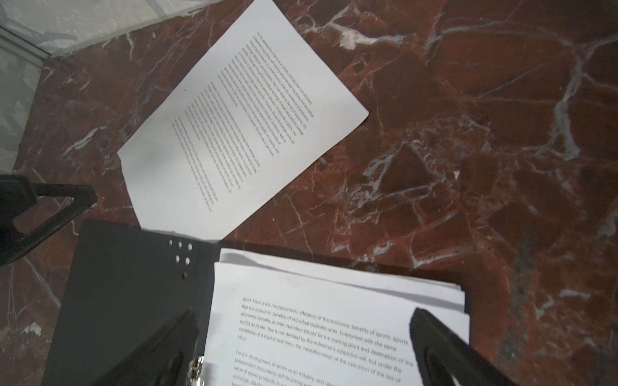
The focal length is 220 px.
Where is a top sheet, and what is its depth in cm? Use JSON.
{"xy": [260, 109], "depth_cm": 25.3}
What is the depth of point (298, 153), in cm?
22.6
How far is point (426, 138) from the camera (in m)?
0.19
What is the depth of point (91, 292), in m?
0.30
